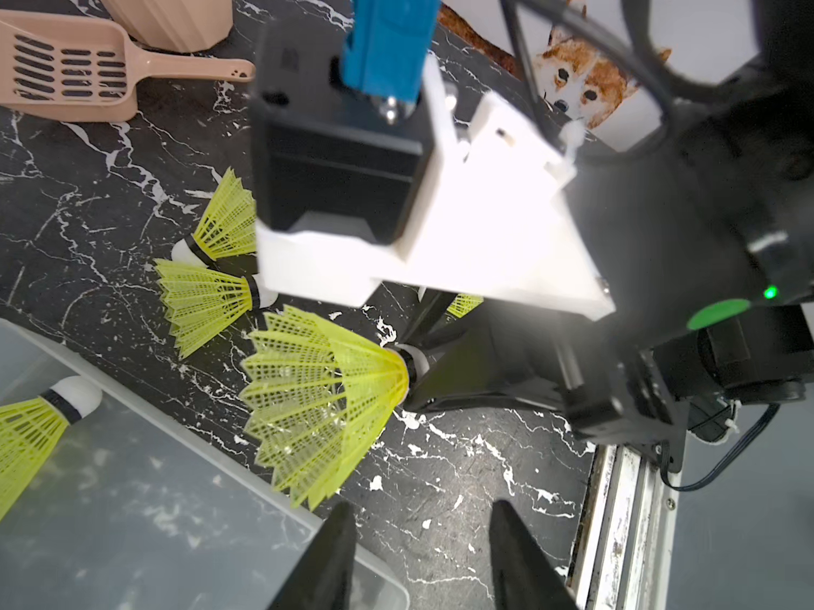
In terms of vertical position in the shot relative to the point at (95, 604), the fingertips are further up.
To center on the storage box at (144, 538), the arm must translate left.
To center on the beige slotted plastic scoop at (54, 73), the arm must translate left.
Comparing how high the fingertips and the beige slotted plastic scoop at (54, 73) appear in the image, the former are lower.
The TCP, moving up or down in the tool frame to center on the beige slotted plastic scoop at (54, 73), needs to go 12.2 centimeters up.
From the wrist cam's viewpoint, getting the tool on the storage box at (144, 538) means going down.
